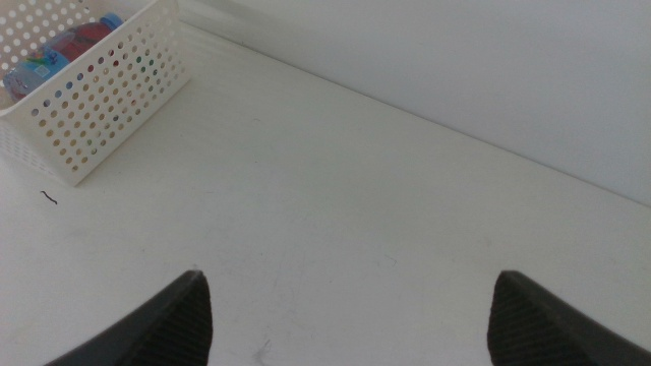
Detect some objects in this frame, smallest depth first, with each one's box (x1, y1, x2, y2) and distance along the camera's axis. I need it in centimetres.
white plastic basket: [0, 0, 189, 185], 51.3 cm
plastic bottle: [3, 13, 122, 102], 57.9 cm

